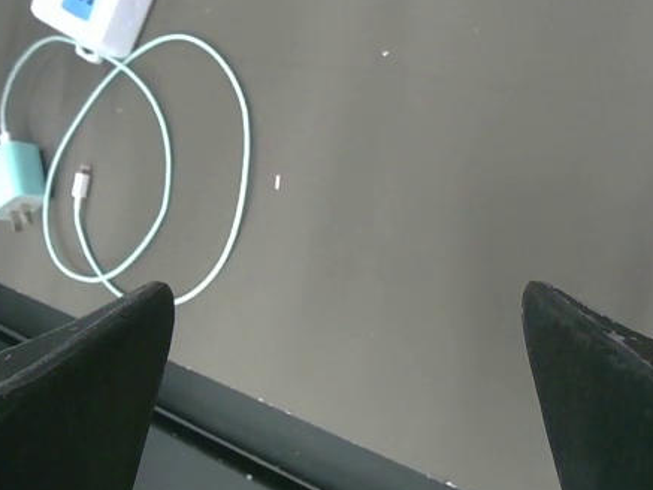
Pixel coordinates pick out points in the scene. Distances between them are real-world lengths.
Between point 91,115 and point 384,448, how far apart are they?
0.959 feet

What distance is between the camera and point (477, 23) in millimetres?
266

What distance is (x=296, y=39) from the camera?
32.0 centimetres

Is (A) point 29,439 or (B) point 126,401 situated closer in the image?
(A) point 29,439

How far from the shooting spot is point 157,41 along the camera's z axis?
375 millimetres

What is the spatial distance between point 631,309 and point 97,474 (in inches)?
8.02

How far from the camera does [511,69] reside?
25.7 cm

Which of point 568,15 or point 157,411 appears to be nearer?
point 568,15

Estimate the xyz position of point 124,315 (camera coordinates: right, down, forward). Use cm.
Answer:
(-4.1, 1.4, 12.3)

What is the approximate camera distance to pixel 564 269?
24.4cm

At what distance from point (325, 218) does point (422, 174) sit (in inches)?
2.29

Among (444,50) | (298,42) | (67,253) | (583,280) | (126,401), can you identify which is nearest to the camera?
(126,401)

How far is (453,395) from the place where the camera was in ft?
0.881

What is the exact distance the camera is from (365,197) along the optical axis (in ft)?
0.967

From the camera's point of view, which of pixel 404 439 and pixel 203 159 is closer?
pixel 404 439

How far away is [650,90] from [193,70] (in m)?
0.255

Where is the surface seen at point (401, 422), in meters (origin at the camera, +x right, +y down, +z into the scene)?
(0.036, 0.084, 0.282)

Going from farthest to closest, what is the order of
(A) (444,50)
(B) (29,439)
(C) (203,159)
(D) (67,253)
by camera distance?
(D) (67,253), (C) (203,159), (A) (444,50), (B) (29,439)

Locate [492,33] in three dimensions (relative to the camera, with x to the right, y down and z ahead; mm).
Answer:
(77, -98, 262)

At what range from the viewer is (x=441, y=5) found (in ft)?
0.905

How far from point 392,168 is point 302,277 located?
0.076 meters

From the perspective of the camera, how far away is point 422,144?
279mm

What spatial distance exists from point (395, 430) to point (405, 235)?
0.094 m
